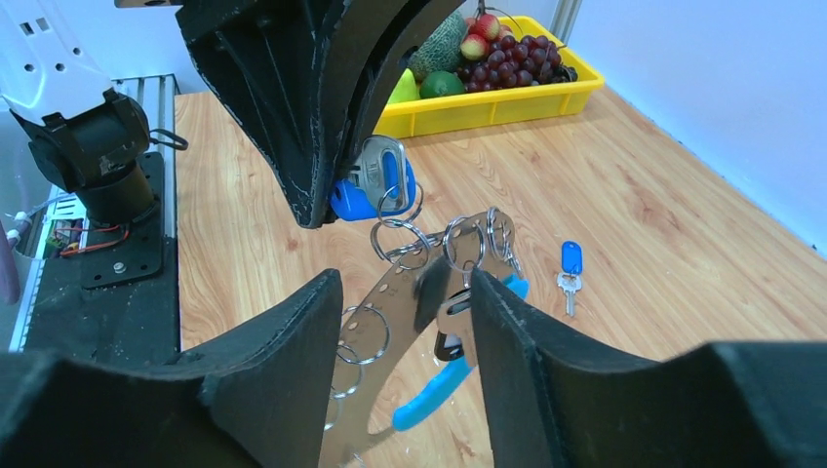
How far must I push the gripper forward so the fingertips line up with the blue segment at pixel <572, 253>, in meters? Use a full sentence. Looking down the gripper's axis, the fingertips are behind the blue segment at pixel <572, 253> by 0.201 m.
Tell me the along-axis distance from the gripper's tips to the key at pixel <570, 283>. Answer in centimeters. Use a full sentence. The fingertips would draw even with the key at pixel <570, 283> after a forward move of 16.1 cm.
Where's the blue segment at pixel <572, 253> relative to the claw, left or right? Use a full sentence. In the photo, the blue segment at pixel <572, 253> is found to the right of the gripper.
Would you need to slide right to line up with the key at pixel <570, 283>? yes
